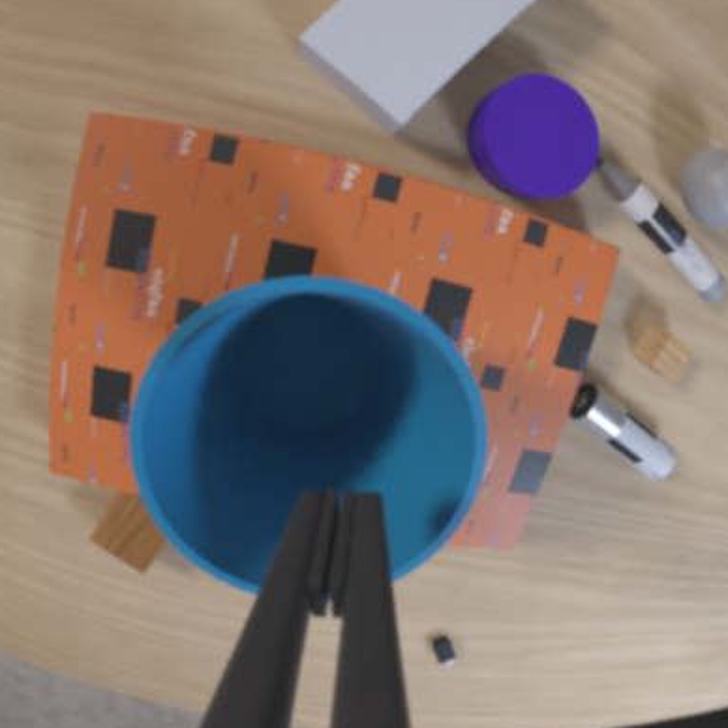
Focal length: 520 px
Please compute the straight-line distance between the battery seen at (621, 430) and the block seen at (130, 531). Tell me briefly.
Best guess: 23.5 cm.
Camera-to-block seen at (130, 531) range? Tell me briefly.
About 21.4 cm.
the book seen at (325, 218) vs the battery seen at (621, 430), which is further away
Tell me briefly.
Looks like the battery.
